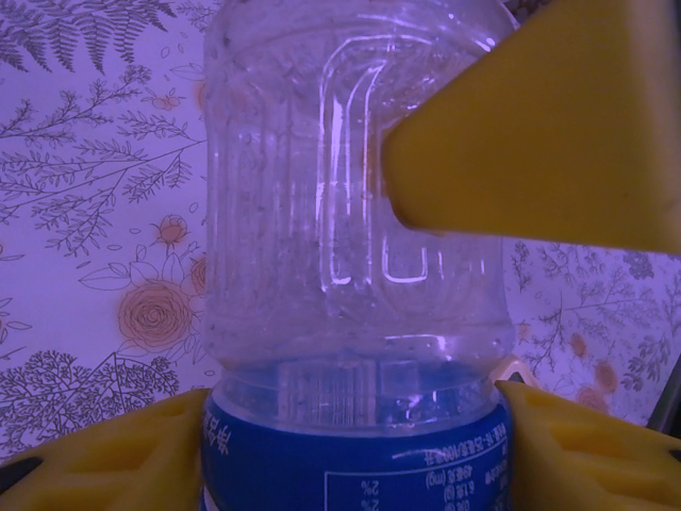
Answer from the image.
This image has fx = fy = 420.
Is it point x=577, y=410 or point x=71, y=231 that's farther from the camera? point x=71, y=231
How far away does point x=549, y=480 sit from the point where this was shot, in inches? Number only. 2.7
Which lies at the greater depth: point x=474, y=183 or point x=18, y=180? point x=18, y=180
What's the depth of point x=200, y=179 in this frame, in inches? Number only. 11.3
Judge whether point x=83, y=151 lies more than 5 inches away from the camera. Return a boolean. True
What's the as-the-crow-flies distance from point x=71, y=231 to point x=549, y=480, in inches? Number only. 10.3
